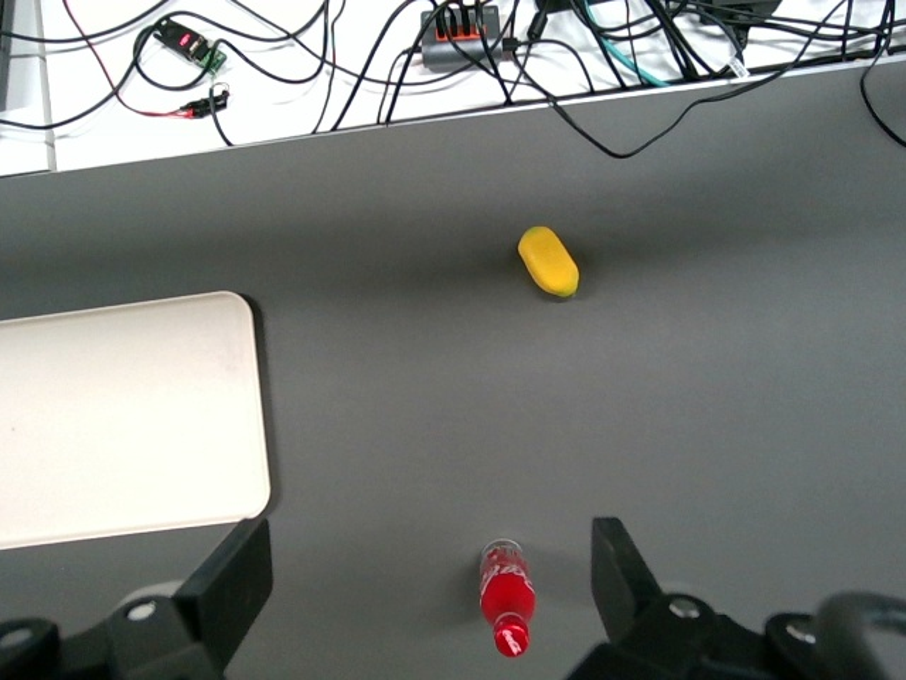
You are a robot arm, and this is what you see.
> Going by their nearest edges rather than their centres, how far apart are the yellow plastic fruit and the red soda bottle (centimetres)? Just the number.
28
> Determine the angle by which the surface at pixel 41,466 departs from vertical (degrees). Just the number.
89
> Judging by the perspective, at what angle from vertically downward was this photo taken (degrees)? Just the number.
5
